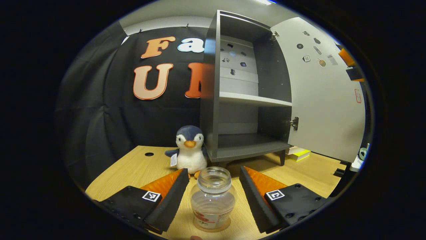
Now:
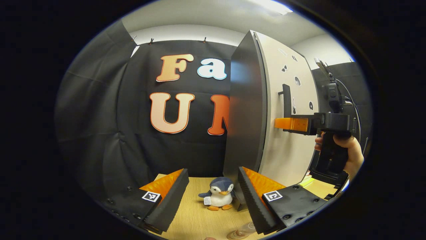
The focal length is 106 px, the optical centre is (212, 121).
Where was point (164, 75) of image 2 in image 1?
[148, 53]
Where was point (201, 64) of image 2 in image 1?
[182, 42]
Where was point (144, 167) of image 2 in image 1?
[126, 140]
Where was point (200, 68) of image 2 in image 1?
[180, 45]
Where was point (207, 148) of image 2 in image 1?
[184, 112]
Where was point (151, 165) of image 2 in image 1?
[132, 137]
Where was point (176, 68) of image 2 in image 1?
[159, 47]
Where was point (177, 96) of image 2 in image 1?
[157, 66]
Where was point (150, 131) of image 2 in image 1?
[132, 101]
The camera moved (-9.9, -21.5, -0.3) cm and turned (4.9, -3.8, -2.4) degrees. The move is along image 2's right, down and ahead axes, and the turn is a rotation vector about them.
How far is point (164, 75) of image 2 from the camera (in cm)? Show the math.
In image 1: (148, 53)
Lens distortion: too large to triangulate
Estimated depth ~ 65.8 cm
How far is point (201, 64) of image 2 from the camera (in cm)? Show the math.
In image 1: (182, 42)
Lens distortion: too large to triangulate
Estimated depth ~ 72.0 cm
